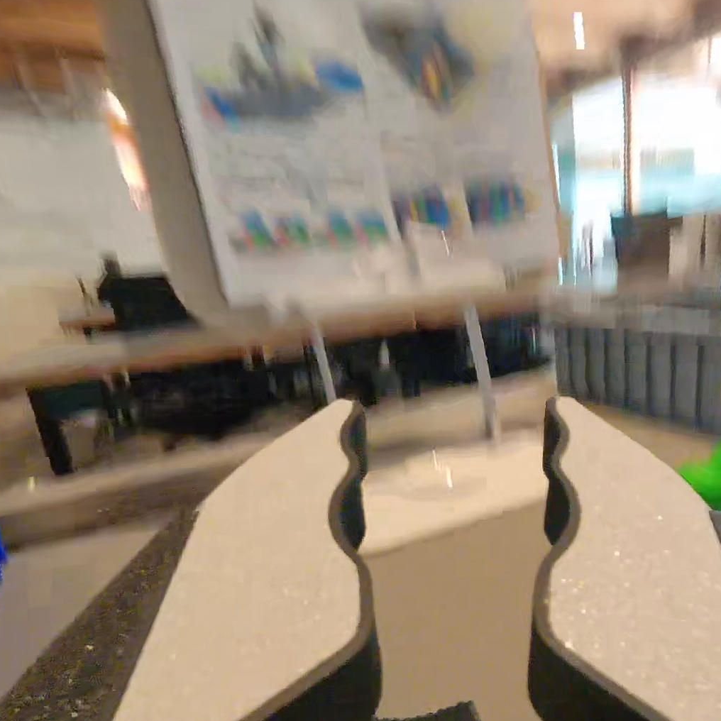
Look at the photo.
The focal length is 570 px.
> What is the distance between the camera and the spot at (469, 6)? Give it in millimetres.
499 mm.
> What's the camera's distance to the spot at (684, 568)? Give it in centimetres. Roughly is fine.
8 cm.
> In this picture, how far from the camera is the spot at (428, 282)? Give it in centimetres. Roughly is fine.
49 cm.
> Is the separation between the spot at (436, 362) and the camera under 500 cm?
Yes.
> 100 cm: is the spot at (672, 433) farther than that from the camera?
No.
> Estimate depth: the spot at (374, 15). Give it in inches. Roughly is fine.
19 in.
